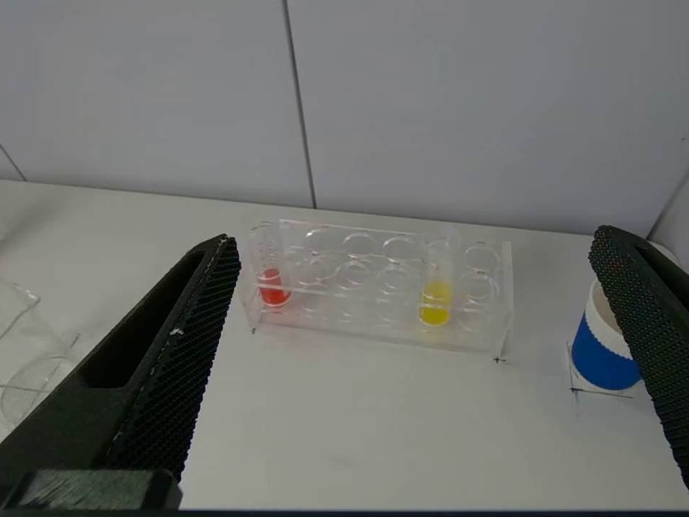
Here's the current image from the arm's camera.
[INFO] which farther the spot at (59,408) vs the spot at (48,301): spot at (48,301)
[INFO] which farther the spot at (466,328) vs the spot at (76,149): spot at (76,149)
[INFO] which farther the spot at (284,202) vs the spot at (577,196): spot at (284,202)
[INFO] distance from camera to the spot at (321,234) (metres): 0.45
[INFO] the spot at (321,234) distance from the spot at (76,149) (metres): 0.35
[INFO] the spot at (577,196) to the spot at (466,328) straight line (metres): 0.22
